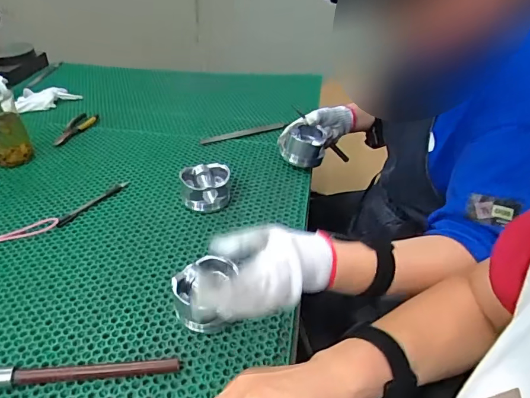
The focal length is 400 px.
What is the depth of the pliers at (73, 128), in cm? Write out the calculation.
Opposite edges: (53, 143), (98, 115)
Physical span parallel to the image plane ≈ 12.8 cm
Apparent span = √((98 − 53)² + (143 − 115)²) = 53 px
Distance from the camera = focal length × physical span / apparent span = 400 × 12.8 / 53 = 96.6 cm
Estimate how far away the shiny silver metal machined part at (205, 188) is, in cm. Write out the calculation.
Opposite edges: (181, 188), (230, 188)
Physical span parallel to the image plane ≈ 8.5 cm
Apparent span = 230 − 181 = 49 px
Distance from the camera = focal length × physical span / apparent span = 400 × 8.5 / 49 = 69.4 cm
